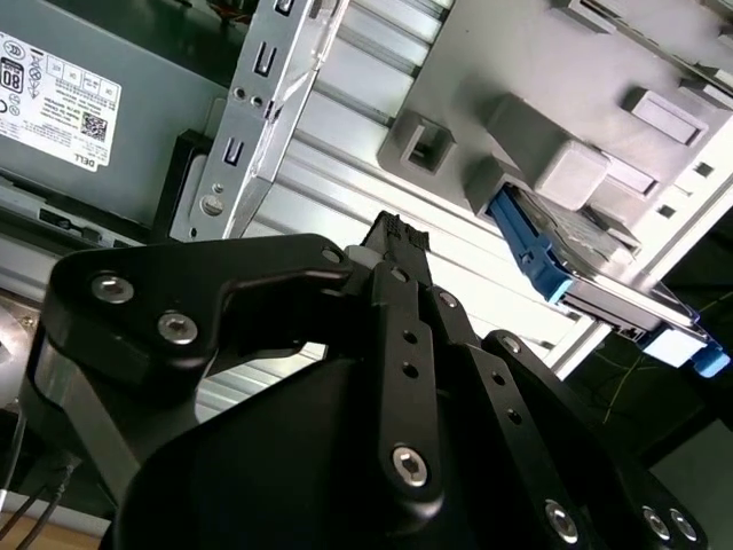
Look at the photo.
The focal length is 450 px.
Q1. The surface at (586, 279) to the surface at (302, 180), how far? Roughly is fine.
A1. That's roughly 22 centimeters.

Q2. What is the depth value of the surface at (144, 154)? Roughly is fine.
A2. Its depth is about 20 centimeters.

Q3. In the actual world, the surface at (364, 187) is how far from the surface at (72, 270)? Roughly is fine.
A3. 30 centimeters

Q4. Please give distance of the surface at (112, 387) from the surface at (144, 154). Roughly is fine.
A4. Somewhere around 16 centimeters.

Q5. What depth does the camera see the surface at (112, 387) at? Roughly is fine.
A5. About 7 centimeters from the camera.

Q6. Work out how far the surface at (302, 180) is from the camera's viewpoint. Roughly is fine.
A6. Its depth is about 36 centimeters.

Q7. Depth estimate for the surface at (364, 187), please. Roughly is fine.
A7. The surface at (364, 187) sits about 37 centimeters away.

